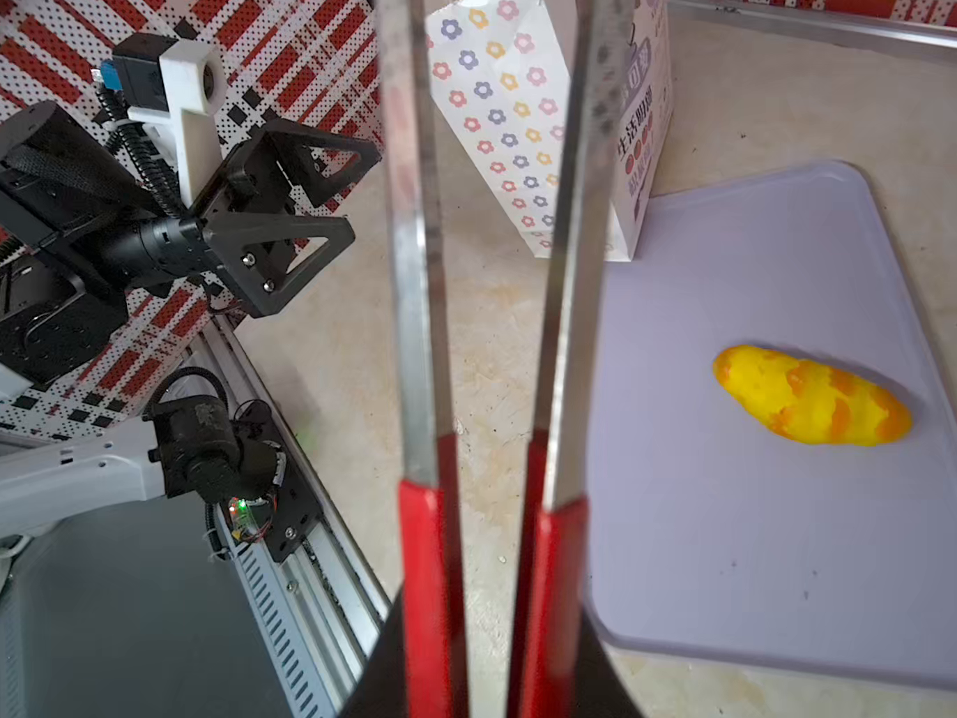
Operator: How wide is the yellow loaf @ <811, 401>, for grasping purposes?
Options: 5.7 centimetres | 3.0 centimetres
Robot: 5.7 centimetres
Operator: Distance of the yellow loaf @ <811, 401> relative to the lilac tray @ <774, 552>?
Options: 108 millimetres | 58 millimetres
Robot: 108 millimetres
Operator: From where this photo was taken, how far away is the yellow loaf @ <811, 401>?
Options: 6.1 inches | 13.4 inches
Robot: 13.4 inches
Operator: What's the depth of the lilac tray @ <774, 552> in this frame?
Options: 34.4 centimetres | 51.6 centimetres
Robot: 34.4 centimetres
